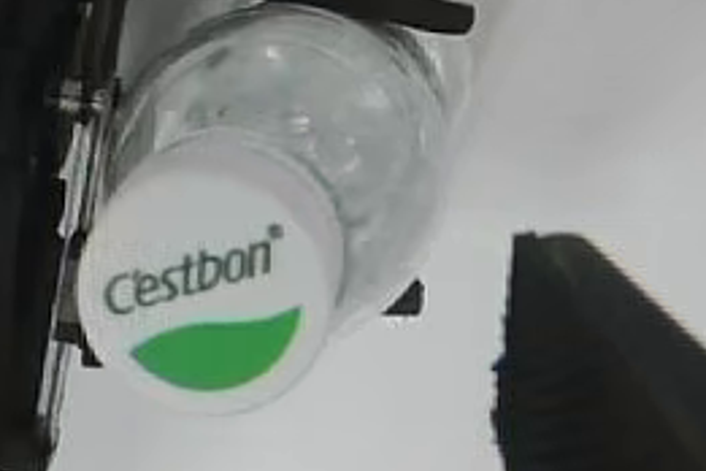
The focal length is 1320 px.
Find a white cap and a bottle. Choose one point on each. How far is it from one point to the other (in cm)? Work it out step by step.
White cap: at (212, 258), depth ≈ 16.2 cm
Bottle: at (277, 158), depth ≈ 16.4 cm
Difference across the image ≈ 1.4 cm
Depth difference = 16.4 - 16.2 = 0.2 cm
Straight-line distance = √(difference across the image² + depth difference²) = √(1.4² + 0.2²) = 1.4 cm
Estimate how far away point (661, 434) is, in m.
0.085
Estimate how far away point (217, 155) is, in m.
0.162
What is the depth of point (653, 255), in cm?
32.6
